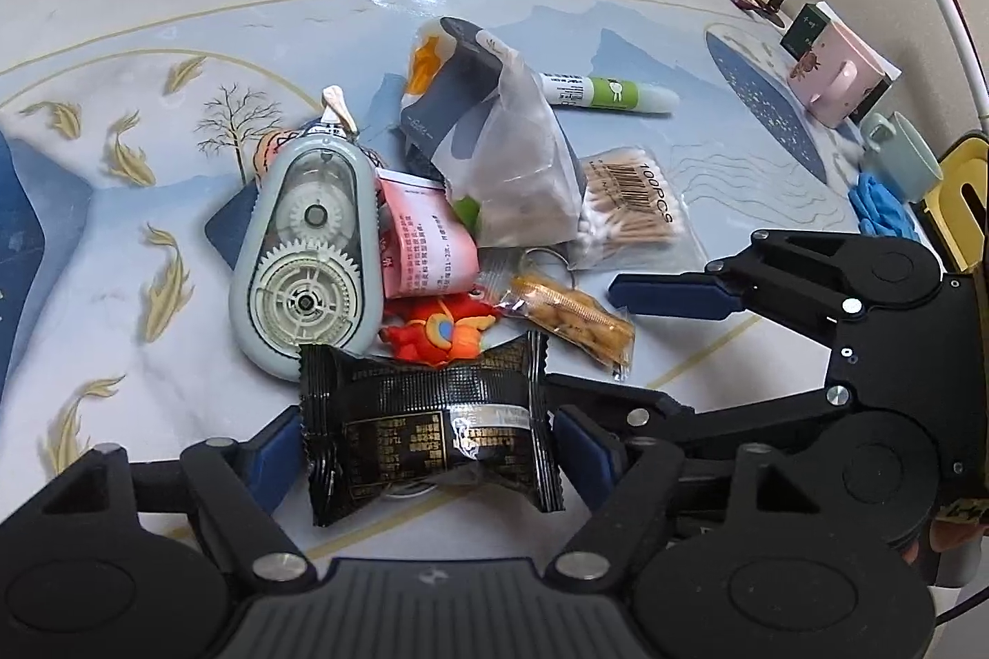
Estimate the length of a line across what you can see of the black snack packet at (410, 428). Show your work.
Real size ≈ 6.6 cm
Endpoints: (304, 436), (548, 420)
Size in pixels = √((548 − 304)² + (436 − 420)²) = 245 px
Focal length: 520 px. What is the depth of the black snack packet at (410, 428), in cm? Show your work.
Distance from the camera = focal length × real size / size in pixels = 520 × 6.6 / 245 = 14.0 cm
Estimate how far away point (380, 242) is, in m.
0.17
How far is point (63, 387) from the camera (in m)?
0.15
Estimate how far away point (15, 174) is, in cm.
18.1
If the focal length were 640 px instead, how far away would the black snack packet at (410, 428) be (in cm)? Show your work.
Distance from the camera = focal length × real size / size in pixels = 640 × 6.6 / 245 = 17.2 cm
